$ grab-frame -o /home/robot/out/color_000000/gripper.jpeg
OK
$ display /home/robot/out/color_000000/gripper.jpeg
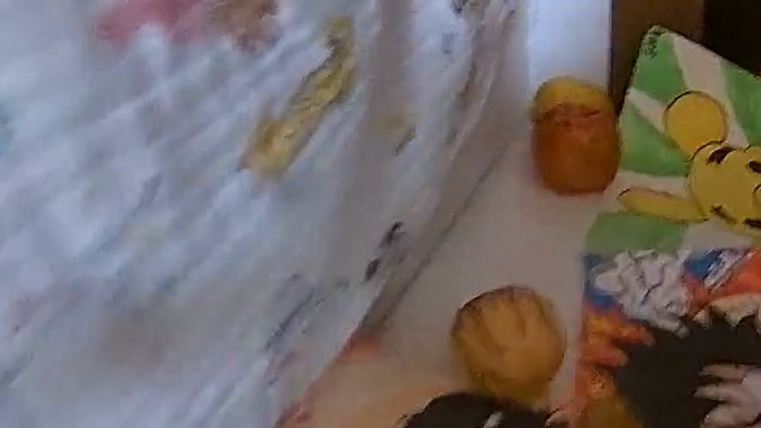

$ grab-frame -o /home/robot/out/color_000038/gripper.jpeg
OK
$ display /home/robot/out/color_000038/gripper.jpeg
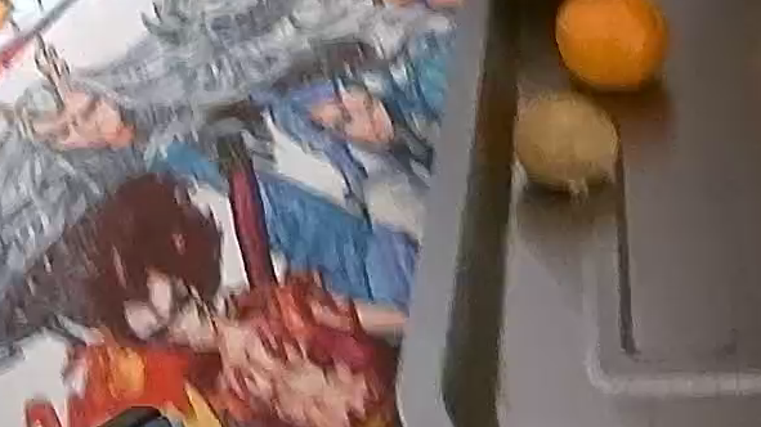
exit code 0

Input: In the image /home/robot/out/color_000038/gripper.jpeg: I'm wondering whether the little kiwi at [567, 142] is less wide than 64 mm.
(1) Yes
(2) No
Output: 1
